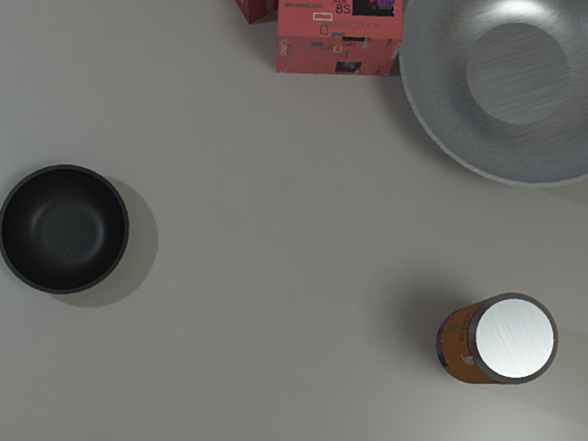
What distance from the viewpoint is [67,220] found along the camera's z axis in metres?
0.790

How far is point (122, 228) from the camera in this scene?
0.774m

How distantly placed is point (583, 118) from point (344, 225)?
185 millimetres

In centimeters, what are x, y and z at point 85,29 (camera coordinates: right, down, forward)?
(-14.7, -13.5, 81.3)

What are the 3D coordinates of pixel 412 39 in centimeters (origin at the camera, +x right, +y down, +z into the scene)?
(8.1, -12.4, 78.2)

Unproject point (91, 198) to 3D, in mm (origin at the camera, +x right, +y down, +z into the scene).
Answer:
(-139, -15, 790)

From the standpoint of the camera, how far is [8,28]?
81.2cm

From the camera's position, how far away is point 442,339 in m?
0.756

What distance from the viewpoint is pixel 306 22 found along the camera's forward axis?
726 millimetres

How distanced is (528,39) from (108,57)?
29.9 centimetres

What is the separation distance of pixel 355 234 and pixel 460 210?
0.077 m

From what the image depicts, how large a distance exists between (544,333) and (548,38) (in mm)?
256

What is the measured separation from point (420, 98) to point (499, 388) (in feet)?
0.677

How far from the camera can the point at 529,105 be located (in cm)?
80.9

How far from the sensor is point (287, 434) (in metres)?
0.777

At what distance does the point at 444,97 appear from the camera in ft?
2.629

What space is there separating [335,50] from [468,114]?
0.116 m

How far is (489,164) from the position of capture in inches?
30.64
